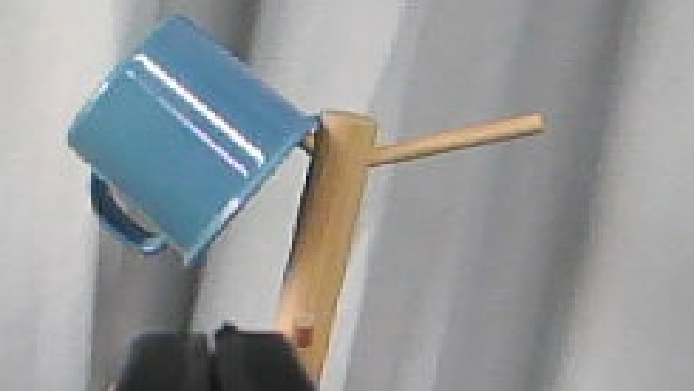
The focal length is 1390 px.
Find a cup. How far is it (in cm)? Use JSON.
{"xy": [179, 131], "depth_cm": 48.9}
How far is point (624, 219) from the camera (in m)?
0.639
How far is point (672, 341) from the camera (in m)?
0.638
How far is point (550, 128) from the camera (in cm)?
66.3
